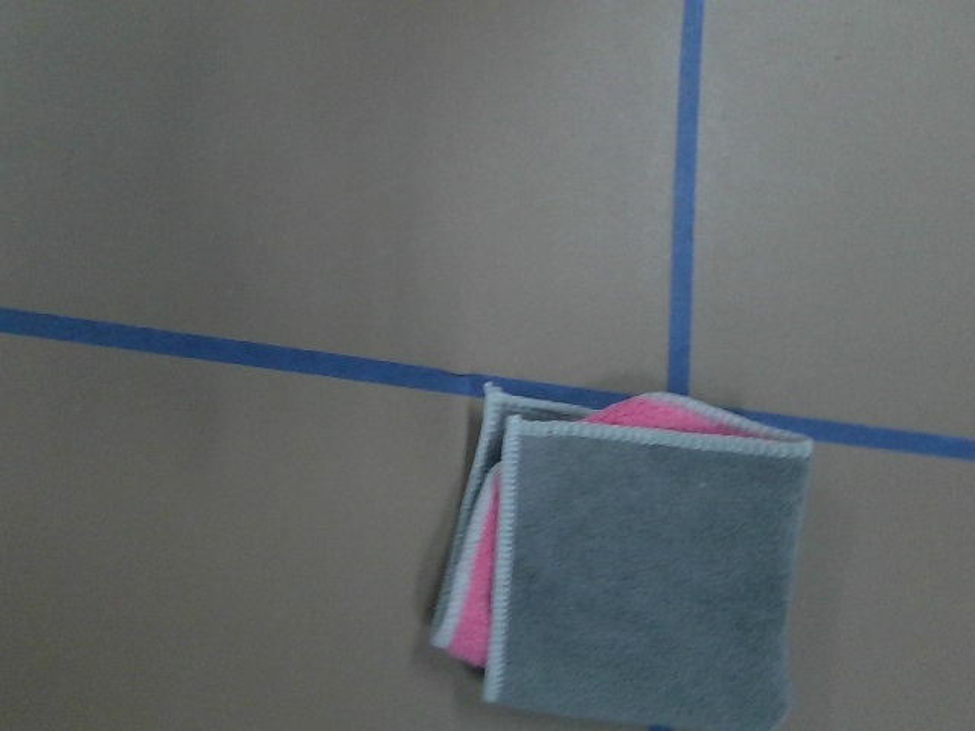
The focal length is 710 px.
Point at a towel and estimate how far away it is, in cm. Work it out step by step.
Position in the image: (617, 582)
Opposite edges: (454, 540), (791, 572)
Span in the image = √((791 - 454)² + (572 - 540)²) = 339 px
Physical span ≈ 13.8 cm
Distance from the camera = focal length · physical span / span in the image = 710 · 13.8 / 339 = 28.9 cm
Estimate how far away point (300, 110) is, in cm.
31.4
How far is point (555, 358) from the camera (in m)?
0.309
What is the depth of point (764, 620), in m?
0.286
